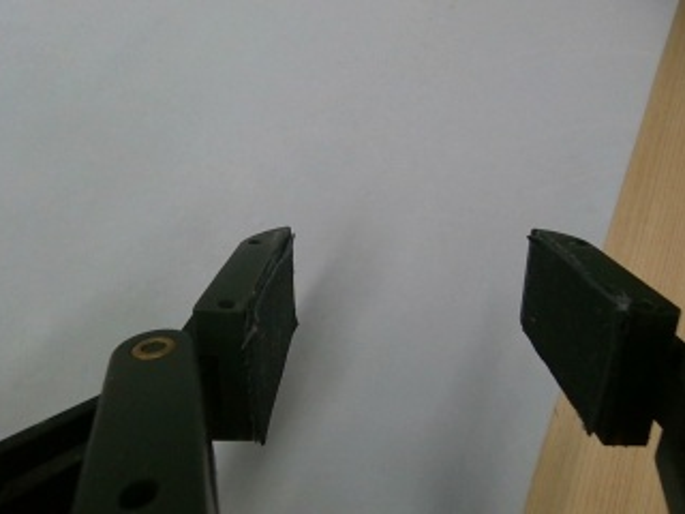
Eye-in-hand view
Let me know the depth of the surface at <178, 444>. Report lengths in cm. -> 5.2 cm
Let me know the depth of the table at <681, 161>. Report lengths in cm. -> 21.2 cm
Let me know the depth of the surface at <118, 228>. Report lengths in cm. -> 14.4 cm
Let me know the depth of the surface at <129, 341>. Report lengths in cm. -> 7.2 cm
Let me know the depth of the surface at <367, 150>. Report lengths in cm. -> 16.8 cm
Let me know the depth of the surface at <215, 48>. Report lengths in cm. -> 16.8 cm
